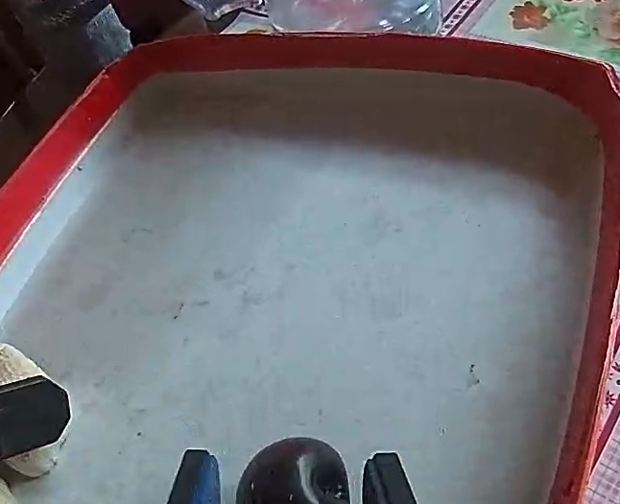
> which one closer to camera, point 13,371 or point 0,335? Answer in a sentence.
Checking point 13,371 against point 0,335, the one with less depth is point 13,371.
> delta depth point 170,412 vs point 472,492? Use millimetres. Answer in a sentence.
The extra depth of point 170,412 over point 472,492 is 34 millimetres.
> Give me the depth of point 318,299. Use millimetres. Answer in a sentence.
The distance from the camera to point 318,299 is 173 millimetres.
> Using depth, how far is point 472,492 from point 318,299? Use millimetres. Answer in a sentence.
A string stretched from point 472,492 to point 318,299 would measure 72 millimetres.
